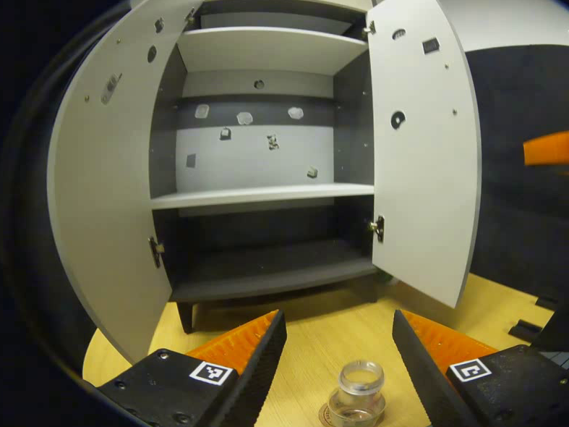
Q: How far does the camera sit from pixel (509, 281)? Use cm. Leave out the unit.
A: 66.3
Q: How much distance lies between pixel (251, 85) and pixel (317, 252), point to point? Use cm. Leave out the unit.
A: 59.4
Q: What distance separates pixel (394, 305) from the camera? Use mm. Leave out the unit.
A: 467
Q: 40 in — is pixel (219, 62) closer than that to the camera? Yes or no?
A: yes
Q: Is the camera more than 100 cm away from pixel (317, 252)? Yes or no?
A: no
